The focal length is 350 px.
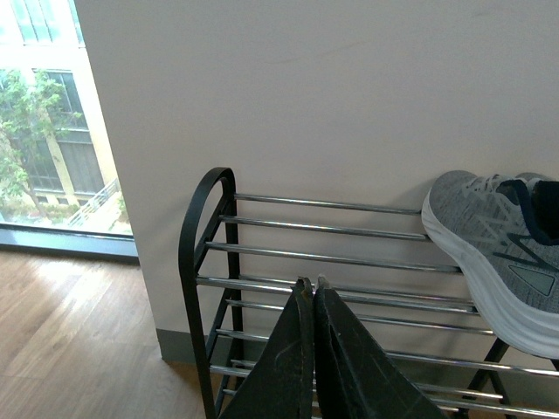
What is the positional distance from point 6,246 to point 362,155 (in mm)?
1294

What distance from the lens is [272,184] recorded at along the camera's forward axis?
48.6cm

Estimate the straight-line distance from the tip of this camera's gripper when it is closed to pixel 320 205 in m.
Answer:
0.368

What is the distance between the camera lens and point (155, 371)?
80.6 centimetres

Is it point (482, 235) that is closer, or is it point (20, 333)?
point (482, 235)

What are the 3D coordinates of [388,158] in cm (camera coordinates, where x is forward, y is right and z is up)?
(44.8, 14.0, 7.2)

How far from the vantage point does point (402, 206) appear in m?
0.482

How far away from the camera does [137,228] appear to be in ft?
1.805

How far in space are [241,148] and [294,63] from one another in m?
0.127

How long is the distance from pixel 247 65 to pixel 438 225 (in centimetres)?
27.8

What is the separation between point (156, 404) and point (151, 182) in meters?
0.515

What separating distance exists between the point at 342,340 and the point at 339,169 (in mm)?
406

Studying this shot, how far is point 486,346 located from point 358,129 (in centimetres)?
48.0

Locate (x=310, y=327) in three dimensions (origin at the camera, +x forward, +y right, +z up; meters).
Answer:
(0.077, 0.007, -0.025)

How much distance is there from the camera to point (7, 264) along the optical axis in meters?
1.140

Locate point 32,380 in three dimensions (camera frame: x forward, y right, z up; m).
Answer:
(0.772, -0.551, -0.371)

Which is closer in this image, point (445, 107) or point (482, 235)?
point (482, 235)

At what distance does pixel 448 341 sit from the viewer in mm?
620

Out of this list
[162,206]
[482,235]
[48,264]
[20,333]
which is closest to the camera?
[482,235]

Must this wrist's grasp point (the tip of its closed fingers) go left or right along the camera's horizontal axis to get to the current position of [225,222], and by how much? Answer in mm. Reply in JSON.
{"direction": "left", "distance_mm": 74}

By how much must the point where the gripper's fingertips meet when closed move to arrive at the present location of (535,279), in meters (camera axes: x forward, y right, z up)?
(0.139, 0.170, -0.024)

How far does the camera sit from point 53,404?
2.380ft

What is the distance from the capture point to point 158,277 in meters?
0.609

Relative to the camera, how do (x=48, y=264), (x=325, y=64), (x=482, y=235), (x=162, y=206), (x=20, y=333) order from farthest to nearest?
(x=48, y=264), (x=20, y=333), (x=162, y=206), (x=325, y=64), (x=482, y=235)

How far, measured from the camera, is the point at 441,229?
36.4 centimetres

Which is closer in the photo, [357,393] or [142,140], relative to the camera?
[357,393]

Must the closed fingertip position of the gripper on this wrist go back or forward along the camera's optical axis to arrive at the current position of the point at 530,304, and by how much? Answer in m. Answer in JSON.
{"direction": "forward", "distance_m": 0.142}
